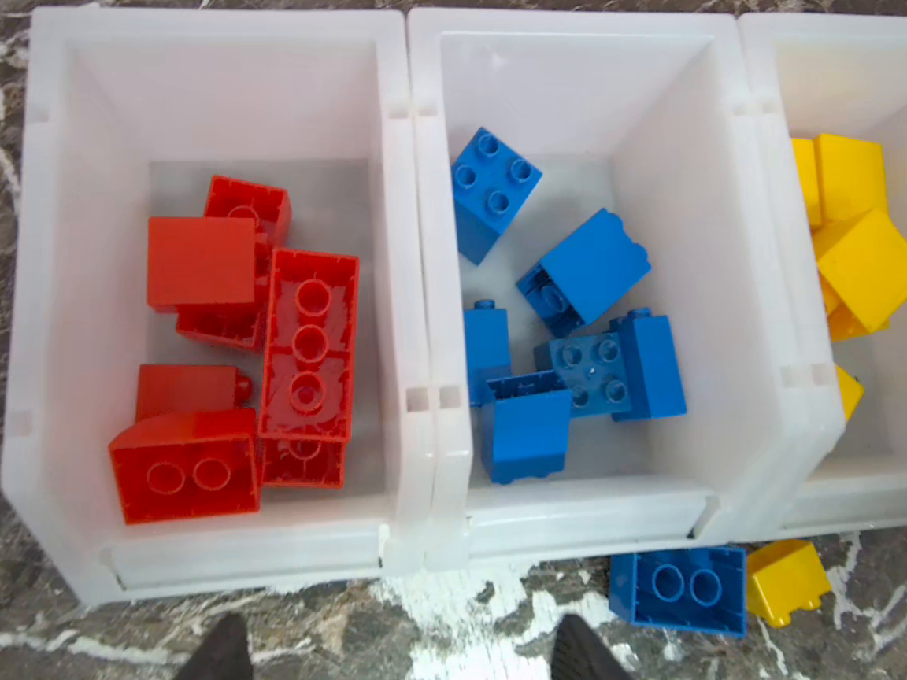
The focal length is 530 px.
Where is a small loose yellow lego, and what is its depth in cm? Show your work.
Location: (786, 580)
Opposite edges: (747, 597), (823, 566)
Span in the image = sqrt((823 - 747)**2 + (597 - 566)**2) = 82 px
Real span ~ 3.5 cm
Distance = focal length * real span / span in the image = 530 * 3.5 / 82 = 22.6 cm
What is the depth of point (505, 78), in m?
0.198
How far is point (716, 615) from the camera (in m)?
0.217
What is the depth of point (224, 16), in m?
0.175
